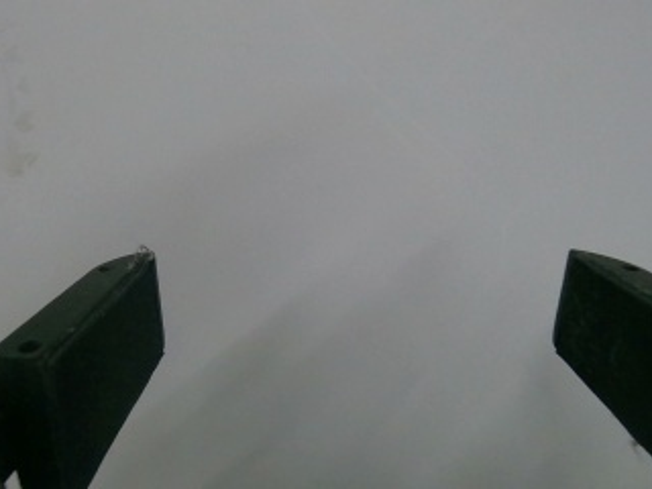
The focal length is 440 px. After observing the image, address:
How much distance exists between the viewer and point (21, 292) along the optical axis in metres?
0.145

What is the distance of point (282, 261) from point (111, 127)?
9.6 cm

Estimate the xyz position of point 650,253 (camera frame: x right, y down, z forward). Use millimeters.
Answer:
(106, 3, 147)

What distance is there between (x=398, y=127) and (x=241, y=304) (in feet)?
0.300

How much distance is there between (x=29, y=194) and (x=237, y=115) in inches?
3.35

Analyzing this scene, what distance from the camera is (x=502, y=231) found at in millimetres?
152

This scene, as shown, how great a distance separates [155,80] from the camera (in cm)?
19.0

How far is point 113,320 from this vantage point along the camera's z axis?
2.83 inches

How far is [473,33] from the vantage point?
198 millimetres

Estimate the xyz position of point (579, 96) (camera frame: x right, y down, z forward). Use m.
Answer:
(0.101, -0.059, 0.179)

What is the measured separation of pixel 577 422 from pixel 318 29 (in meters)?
0.183

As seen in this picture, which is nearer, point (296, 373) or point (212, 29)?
point (296, 373)

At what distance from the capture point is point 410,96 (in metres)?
0.181

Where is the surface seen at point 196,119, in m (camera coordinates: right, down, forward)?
(-0.053, -0.051, 0.179)

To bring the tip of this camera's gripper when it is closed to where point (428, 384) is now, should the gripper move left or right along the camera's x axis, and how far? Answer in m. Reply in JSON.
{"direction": "right", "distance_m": 0.024}

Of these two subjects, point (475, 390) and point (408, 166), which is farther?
point (408, 166)

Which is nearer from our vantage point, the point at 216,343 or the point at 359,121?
the point at 216,343

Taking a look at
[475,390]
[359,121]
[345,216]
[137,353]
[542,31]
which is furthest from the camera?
[542,31]

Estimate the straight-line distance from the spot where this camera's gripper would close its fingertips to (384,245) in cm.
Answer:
3.9

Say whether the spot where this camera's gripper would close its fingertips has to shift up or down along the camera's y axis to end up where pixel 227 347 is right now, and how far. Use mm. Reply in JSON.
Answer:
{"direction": "down", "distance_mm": 24}

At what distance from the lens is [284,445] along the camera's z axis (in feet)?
0.397

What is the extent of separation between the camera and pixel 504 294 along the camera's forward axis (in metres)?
0.141

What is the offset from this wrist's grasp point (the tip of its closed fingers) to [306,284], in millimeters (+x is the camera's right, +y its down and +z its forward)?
(-12, 5, 30)

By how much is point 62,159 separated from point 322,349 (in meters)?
0.128

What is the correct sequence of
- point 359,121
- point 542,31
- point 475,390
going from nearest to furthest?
1. point 475,390
2. point 359,121
3. point 542,31

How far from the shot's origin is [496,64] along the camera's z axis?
189 mm
